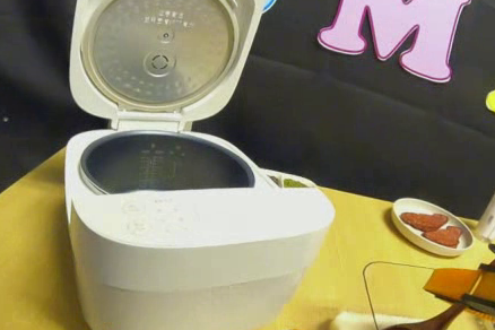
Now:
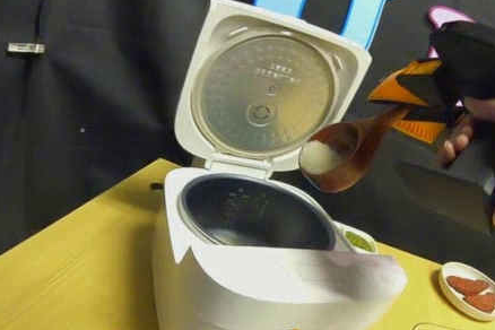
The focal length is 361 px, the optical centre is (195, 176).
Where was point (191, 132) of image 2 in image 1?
[89, 93]
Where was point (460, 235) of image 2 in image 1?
[404, 167]
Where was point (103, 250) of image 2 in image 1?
[27, 231]
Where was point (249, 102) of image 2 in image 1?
[144, 53]
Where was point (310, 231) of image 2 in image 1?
[227, 175]
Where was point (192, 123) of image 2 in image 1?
[89, 84]
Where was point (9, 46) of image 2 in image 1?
out of view
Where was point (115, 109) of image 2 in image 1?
[36, 93]
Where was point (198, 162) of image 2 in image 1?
[107, 124]
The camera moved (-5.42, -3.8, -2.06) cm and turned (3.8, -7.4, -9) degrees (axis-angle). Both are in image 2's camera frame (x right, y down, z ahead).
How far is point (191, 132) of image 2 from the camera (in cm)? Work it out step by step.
Same point in image 1: (89, 93)
Lens distortion: too large to triangulate
Estimated depth ≈ 48.6 cm
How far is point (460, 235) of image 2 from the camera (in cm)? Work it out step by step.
Same point in image 1: (404, 167)
Lens distortion: too large to triangulate
Estimated depth ≈ 72.5 cm
